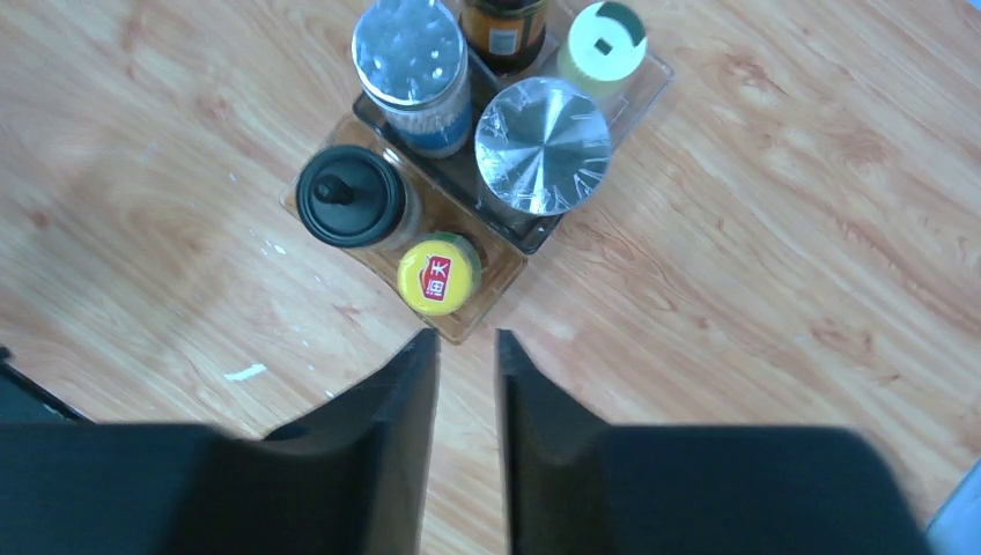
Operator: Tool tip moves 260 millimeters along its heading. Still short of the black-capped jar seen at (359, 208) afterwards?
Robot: No.
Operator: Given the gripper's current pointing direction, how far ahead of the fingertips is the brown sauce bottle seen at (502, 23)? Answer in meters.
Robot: 0.238
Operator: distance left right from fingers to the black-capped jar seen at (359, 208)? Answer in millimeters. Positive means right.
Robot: -69
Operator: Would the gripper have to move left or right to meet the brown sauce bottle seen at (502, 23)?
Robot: right
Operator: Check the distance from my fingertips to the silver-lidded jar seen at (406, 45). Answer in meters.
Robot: 0.170
